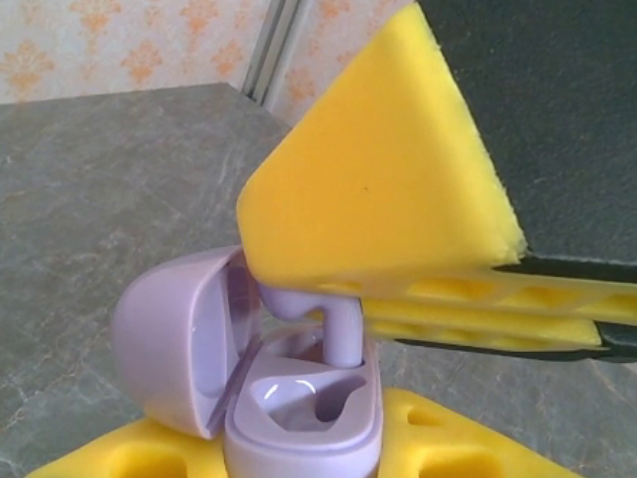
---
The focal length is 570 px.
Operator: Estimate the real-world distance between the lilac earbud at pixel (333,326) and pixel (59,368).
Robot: about 30.4 centimetres
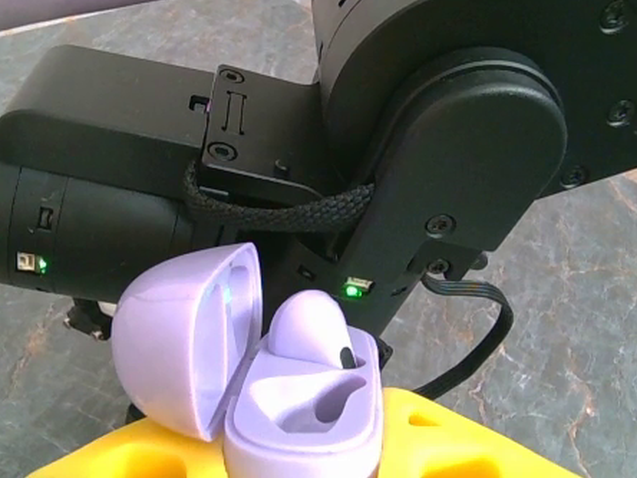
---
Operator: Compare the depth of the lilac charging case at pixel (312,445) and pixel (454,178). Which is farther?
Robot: pixel (454,178)
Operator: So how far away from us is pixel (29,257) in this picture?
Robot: about 14.4 centimetres
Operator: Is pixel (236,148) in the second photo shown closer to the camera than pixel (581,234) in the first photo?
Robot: no
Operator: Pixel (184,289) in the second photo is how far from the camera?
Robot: about 6.9 centimetres
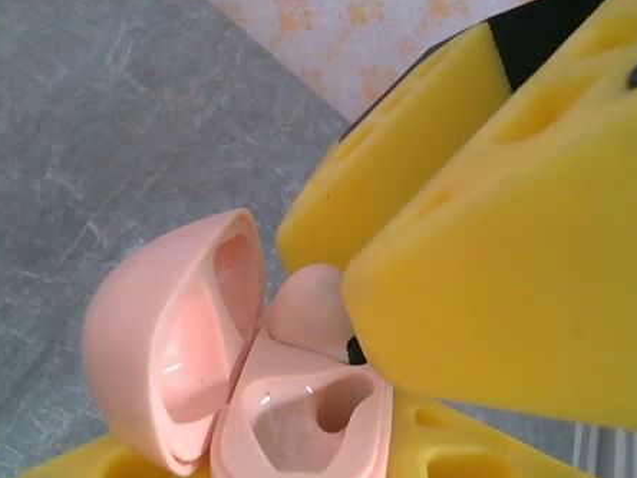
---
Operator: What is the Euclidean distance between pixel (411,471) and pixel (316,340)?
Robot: about 2.3 centimetres
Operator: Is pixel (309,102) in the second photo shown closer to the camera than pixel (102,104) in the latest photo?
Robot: yes
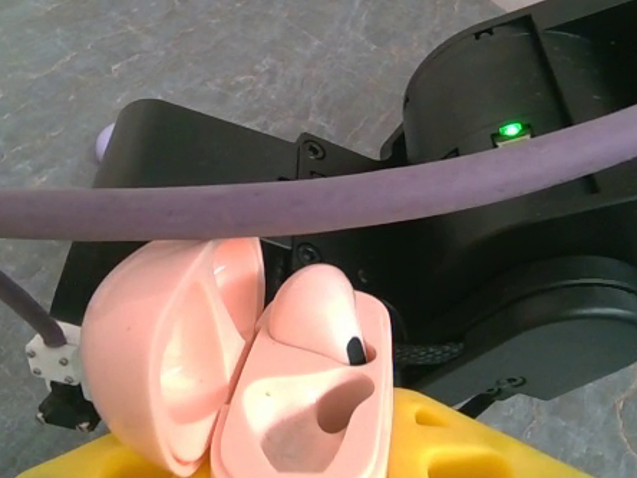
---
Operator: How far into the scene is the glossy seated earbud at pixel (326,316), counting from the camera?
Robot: about 8.1 centimetres
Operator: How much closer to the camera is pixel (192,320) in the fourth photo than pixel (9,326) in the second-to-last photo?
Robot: 20.3 centimetres
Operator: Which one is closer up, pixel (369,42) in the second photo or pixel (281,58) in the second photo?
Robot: pixel (369,42) in the second photo
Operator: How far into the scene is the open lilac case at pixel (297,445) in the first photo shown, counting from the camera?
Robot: about 6.6 centimetres
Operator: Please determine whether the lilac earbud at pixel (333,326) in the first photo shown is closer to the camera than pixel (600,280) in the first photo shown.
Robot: no
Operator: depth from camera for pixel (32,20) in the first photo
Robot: about 51.1 centimetres
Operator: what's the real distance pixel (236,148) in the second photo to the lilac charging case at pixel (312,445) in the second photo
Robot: about 8.7 centimetres
